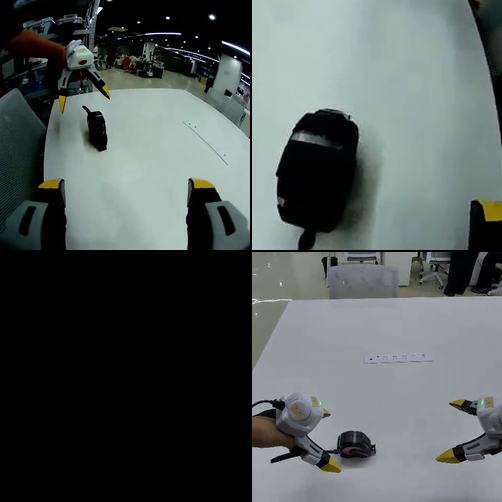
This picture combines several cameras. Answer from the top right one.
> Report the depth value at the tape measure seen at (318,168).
5.8 inches
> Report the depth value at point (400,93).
10.7 inches
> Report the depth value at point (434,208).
8.6 inches
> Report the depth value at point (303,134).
6.0 inches
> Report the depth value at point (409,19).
13.2 inches
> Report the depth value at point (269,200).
8.0 inches
